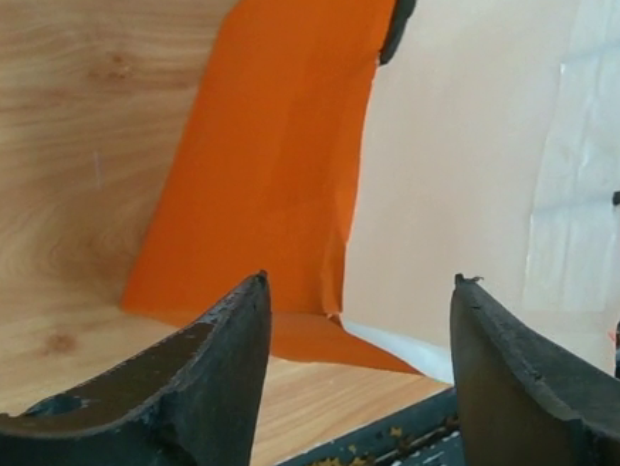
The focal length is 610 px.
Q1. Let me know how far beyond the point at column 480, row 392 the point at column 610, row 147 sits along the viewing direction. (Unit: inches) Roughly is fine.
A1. Just about 4 in.

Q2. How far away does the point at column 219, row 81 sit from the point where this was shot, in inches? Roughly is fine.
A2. 14 in from the camera.

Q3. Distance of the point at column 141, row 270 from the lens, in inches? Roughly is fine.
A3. Around 14 in.

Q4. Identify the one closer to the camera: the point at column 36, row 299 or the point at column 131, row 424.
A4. Should be the point at column 131, row 424.

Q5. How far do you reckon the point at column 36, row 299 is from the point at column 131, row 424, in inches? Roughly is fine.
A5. My estimate is 13 in.

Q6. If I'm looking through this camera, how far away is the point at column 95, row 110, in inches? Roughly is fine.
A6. I'd say 15 in.

